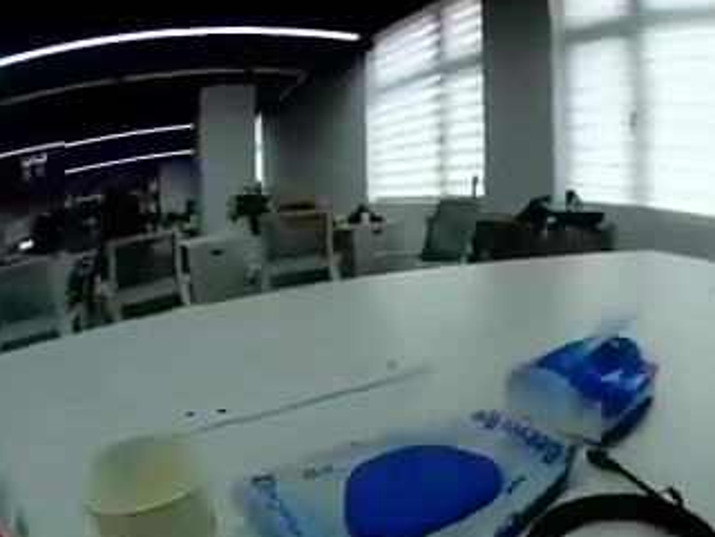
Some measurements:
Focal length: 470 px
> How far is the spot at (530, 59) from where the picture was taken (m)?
2.87 metres.
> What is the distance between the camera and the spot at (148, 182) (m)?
5.70 metres.
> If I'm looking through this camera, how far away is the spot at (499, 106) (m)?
3.19 metres.
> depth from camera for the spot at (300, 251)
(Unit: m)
3.32 metres.
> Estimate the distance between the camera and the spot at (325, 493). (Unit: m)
0.28 metres.
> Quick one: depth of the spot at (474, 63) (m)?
3.50 metres.
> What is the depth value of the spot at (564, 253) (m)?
2.25 metres.
